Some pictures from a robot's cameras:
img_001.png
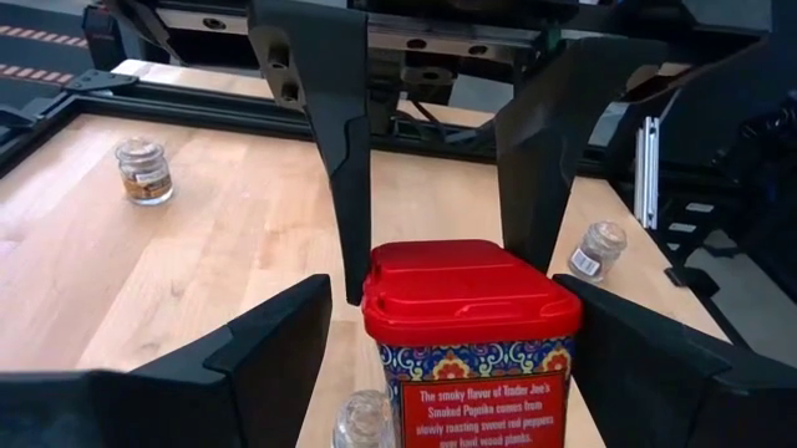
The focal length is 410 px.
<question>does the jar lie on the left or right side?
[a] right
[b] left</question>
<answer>[b] left</answer>
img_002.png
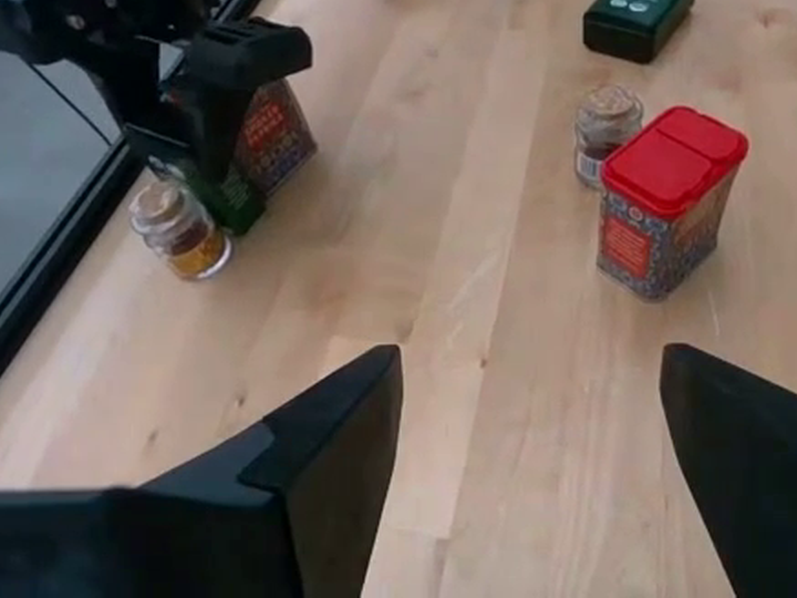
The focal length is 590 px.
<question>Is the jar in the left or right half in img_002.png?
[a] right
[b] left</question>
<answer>[b] left</answer>
